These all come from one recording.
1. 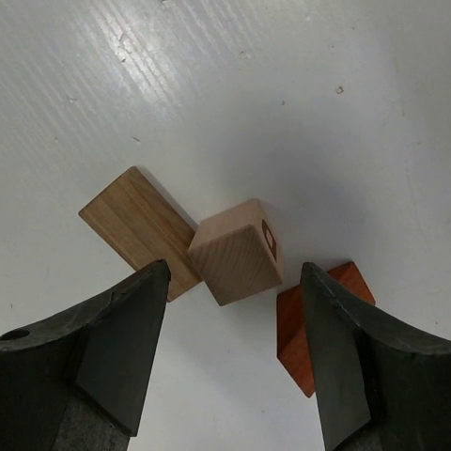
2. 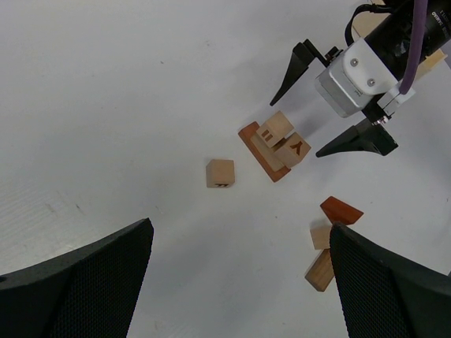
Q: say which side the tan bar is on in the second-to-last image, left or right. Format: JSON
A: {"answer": "left"}
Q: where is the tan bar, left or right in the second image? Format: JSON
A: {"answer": "right"}
